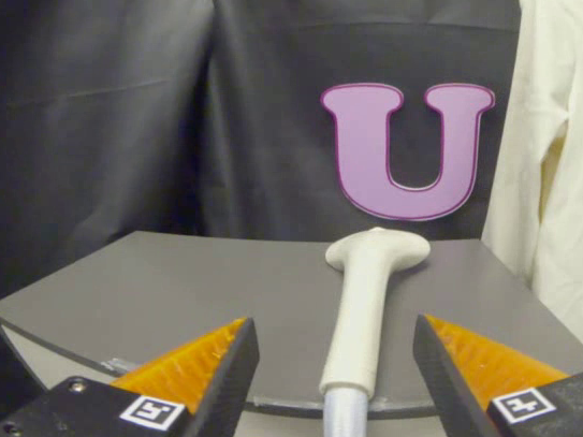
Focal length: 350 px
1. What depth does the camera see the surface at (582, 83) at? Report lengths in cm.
22.0 cm.
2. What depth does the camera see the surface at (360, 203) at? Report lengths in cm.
66.8 cm.
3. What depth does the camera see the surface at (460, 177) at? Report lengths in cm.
59.4 cm.
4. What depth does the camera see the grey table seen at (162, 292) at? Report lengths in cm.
33.4 cm.
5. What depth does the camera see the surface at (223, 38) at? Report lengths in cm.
57.3 cm.
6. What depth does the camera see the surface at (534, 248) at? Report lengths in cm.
28.3 cm.
